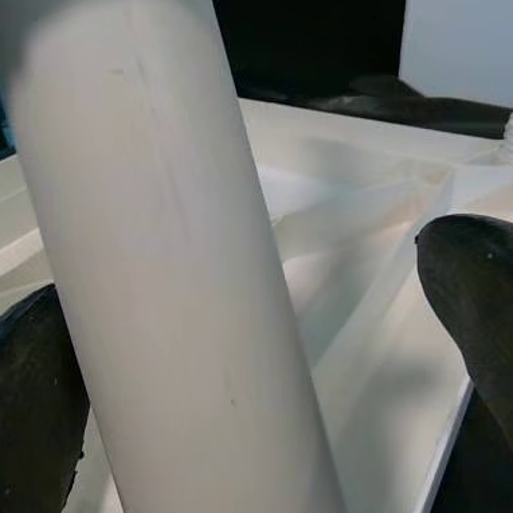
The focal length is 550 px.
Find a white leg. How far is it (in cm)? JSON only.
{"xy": [94, 6], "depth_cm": 6.5}
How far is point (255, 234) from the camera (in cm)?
7.7
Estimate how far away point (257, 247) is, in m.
0.077
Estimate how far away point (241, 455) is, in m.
0.072
